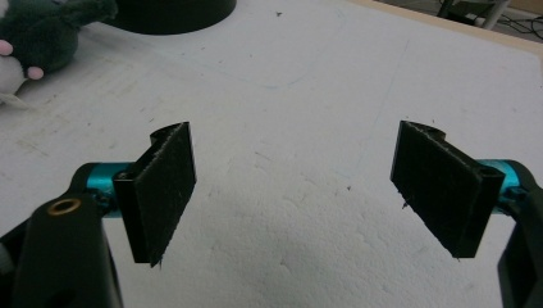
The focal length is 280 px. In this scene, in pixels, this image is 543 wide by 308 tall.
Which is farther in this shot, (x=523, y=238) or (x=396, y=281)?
(x=396, y=281)

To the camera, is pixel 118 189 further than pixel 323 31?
No

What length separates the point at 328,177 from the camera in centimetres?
17.5

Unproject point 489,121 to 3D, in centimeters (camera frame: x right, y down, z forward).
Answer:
(16.9, -2.5, 21.3)

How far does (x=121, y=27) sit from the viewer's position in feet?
0.927

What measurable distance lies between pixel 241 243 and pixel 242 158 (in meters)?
0.057

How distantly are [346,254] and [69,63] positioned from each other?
273 mm

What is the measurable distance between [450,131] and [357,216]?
10.7 centimetres

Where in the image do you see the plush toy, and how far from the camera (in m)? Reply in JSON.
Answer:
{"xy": [40, 39], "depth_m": 0.208}

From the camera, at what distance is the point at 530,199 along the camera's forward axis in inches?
2.86

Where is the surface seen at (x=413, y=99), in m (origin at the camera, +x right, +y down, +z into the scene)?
(0.116, -0.044, 0.226)

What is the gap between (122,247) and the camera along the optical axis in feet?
0.460

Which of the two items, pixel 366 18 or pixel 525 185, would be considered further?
pixel 366 18

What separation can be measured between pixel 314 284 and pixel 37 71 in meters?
0.252

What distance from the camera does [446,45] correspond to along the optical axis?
11.07 inches

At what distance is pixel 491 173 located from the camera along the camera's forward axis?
74mm

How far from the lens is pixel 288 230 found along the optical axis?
0.501 feet

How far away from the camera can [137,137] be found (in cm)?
19.2
